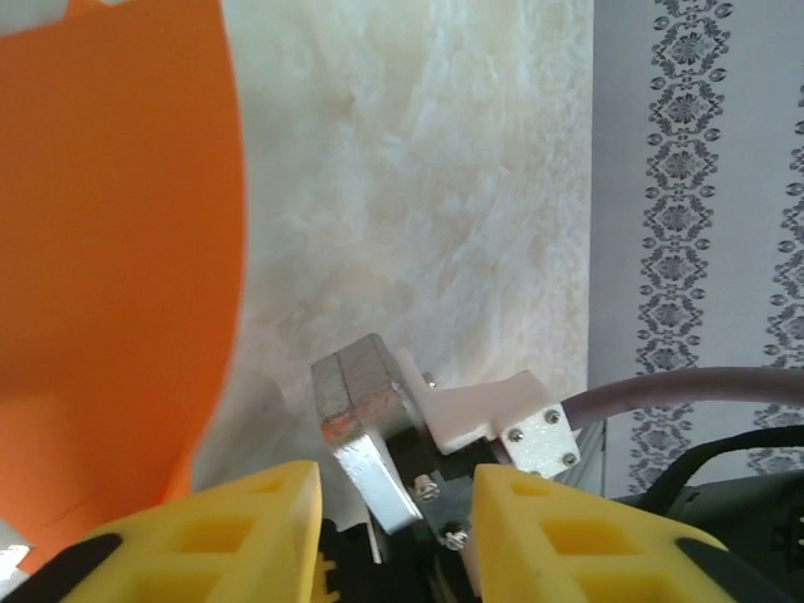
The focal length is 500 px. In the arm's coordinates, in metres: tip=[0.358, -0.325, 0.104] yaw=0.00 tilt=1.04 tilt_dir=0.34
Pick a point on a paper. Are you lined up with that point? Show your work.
Paper: pixel (113, 251)
Spot straight below the gripper: (142, 399)
Gap right in the image ~ -0.004 m
Gap up in the image ~ 0.042 m
Image right, in the arm's axes = (cos(yaw), sin(yaw)) = (cos(0.00), sin(0.00)) = (1.000, 0.000)
Image up, in the arm's axes = (-sin(yaw), cos(yaw)) = (0.000, 1.000)
Move = gap right * image right + gap up * image up = -0.004 * (1.000, 0.000) + 0.042 * (0.000, 1.000) = (-0.004, 0.042) m
Target = tip + move = (0.358, -0.325) + (-0.004, 0.042) = (0.354, -0.283) m
Length of the move = sqrt((-0.004)**2 + 0.042**2) = 0.042 m
Lined up (within 0.02 m)? 0.042 >= 0.02, so no
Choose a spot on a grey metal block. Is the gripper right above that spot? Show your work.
Grey metal block: pixel (358, 402)
Spot straight below the gripper: (142, 399)
Gap right in the image ~ 0.015 m
Gap up in the image ~ 0.008 m
Image right, in the arm's axes = (cos(yaw), sin(yaw)) = (cos(0.00), sin(0.00)) = (1.000, 0.000)
Image up, in the arm's axes = (-sin(yaw), cos(yaw)) = (0.000, 1.000)
Move = gap right * image right + gap up * image up = 0.015 * (1.000, 0.000) + 0.008 * (0.000, 1.000) = (0.015, 0.008) m
Target = tip + move = (0.358, -0.325) + (0.015, 0.008) = (0.373, -0.317) m
Length of the move = sqrt(0.015**2 + 0.008**2) = 0.017 m
Lined up (within 0.02 m)? 0.017 < 0.02, so yes
